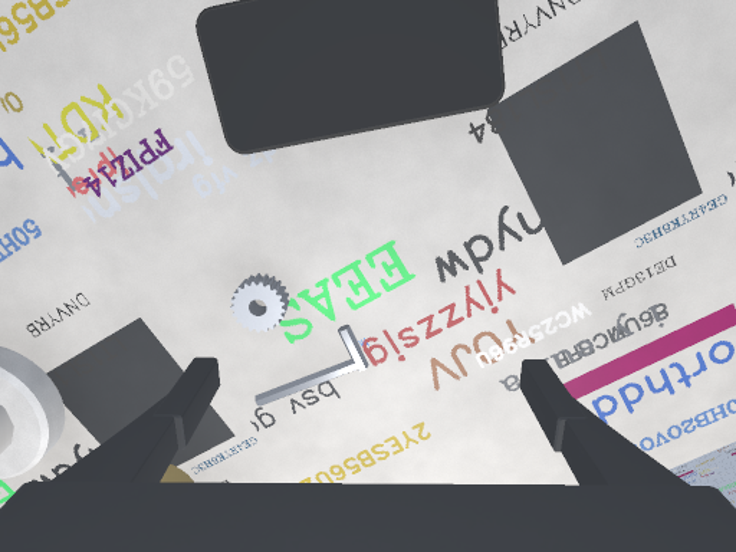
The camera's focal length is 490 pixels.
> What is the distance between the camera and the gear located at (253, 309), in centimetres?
28.5 centimetres.
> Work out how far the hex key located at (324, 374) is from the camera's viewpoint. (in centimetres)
30.2 centimetres.
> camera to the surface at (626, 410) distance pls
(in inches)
12.4 inches.
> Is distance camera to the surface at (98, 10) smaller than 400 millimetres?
Yep.
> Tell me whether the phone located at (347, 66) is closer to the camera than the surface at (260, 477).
Yep.
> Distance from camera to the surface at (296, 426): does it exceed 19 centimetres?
Yep.
